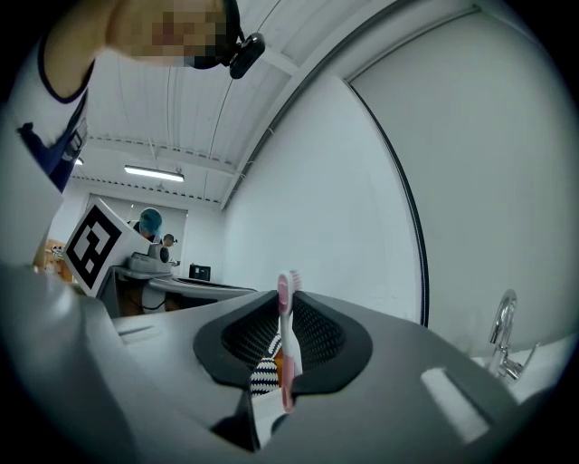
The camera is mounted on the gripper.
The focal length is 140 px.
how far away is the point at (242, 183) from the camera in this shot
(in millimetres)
It's about 2511 mm away.
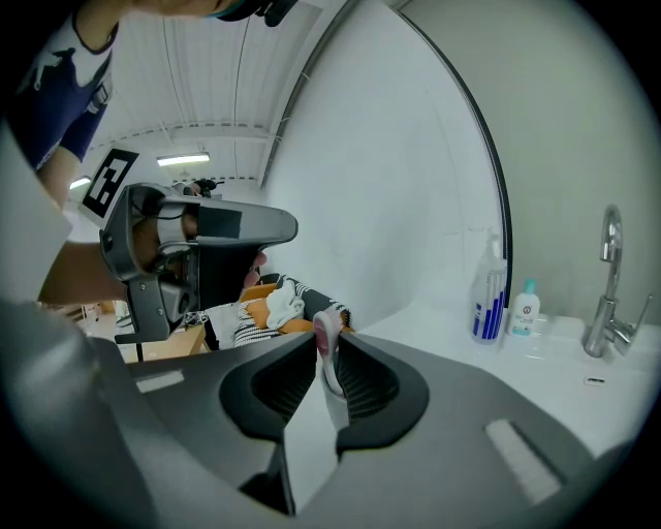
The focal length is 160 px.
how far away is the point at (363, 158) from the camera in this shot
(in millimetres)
It's about 630 mm away.
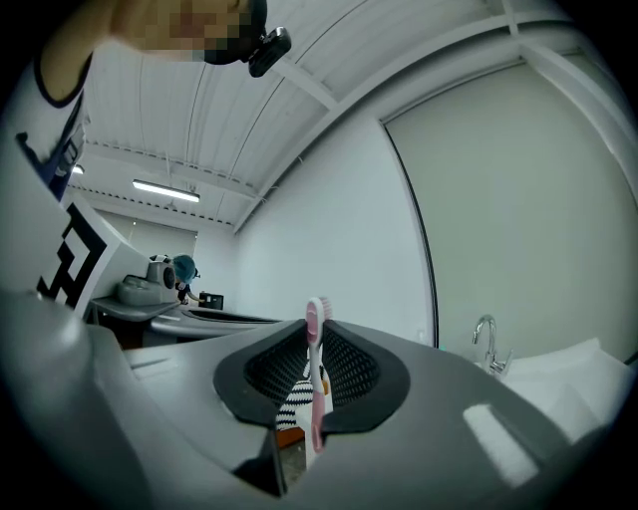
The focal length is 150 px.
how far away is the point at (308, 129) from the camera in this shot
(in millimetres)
It's about 1456 mm away.
